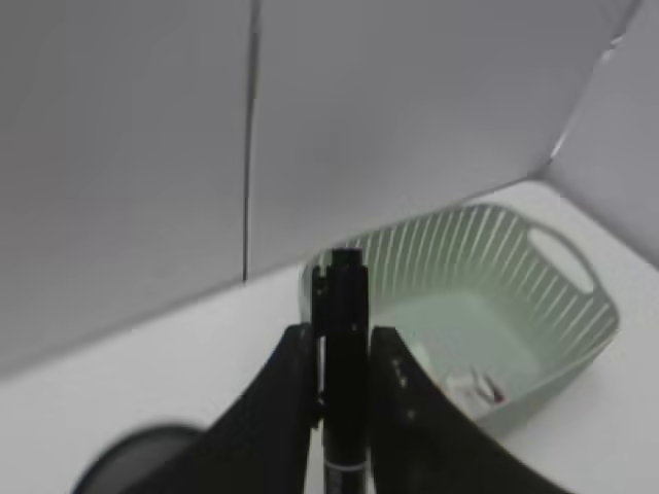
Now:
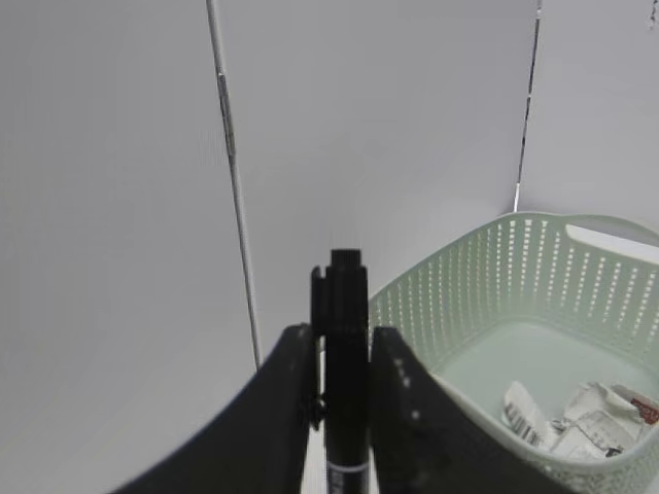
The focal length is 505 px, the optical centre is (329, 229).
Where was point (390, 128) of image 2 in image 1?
[410, 96]
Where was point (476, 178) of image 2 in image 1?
[499, 145]
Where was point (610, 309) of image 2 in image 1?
[539, 305]
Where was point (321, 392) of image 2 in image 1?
moved
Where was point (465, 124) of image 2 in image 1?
[499, 96]
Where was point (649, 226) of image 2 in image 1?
[646, 234]
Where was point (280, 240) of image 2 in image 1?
[281, 177]
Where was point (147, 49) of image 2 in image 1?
[183, 29]
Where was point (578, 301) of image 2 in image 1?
[519, 289]
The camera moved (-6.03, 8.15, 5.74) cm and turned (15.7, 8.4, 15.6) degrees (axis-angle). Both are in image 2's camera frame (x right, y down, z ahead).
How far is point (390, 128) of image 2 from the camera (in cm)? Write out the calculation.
In image 1: (410, 96)
Lens distortion: small
Without the rotation = (410, 96) rotated by (-15.7, -8.4, -15.6) degrees = (316, 230)
Disparity in y = 230 - 128 = 102 px
Pixels from centre = 230 - 229 = 1 px
Depth = (focal length * move down - pixels from centre * move ahead) / disparity = (505 * 8.15 - 1 * 5.74) / 102 = (4115.75 - 5.74) / 102 = 4110.01 / 102 = 40.3 cm
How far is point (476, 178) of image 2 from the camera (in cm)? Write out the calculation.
In image 1: (499, 145)
Lens distortion: small
Without the rotation = (499, 145) rotated by (-15.7, -8.4, -15.6) degrees = (409, 253)
Disparity in y = 253 - 178 = 75 px
Pixels from centre = 253 - 229 = 24 px
Depth = (focal length * move down - pixels from centre * move ahead) / disparity = (505 * 8.15 - 24 * 5.74) / 75 = (4115.75 - 137.76) / 75 = 3977.99 / 75 = 53.0 cm
